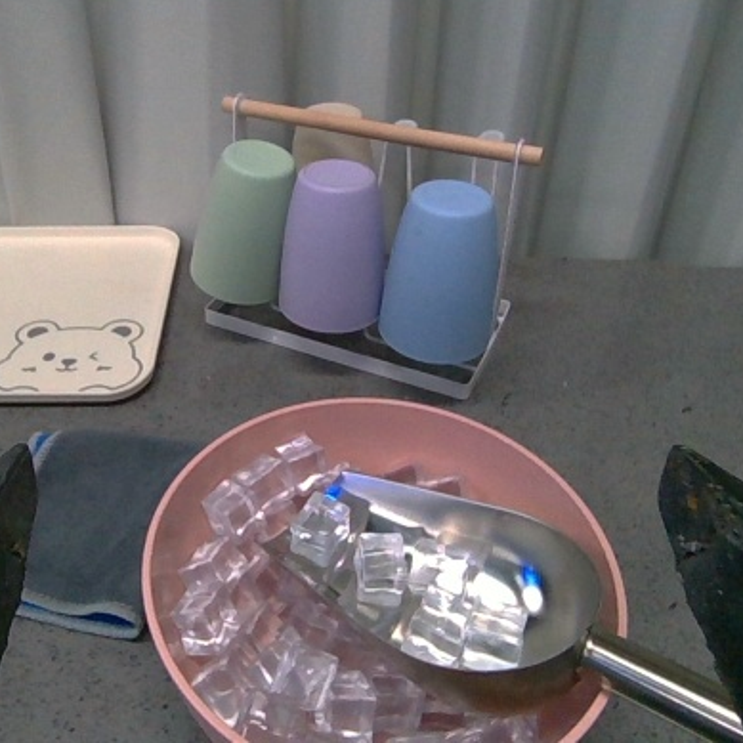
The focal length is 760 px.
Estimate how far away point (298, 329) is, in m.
0.617
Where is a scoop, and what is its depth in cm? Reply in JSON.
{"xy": [495, 690], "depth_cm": 27.5}
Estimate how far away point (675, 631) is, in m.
0.091
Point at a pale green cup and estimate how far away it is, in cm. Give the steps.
Location: (237, 245)
Edge pixels: (229, 303), (254, 141)
Size in the image = sqrt((254 - 229)**2 + (303 - 141)**2) = 164 px
True size ~ 12.3 cm
Distance from the camera = focal length * true size / size in the image = 760 * 12.3 / 164 = 57.0 cm
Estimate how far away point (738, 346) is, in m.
0.622
